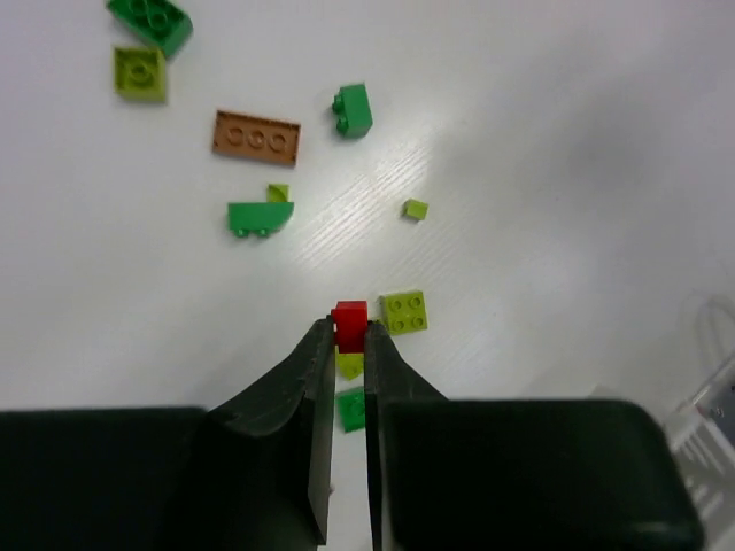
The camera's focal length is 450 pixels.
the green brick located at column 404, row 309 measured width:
0.035 m
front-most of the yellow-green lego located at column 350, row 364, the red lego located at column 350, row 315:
the red lego
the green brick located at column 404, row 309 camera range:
0.360 m
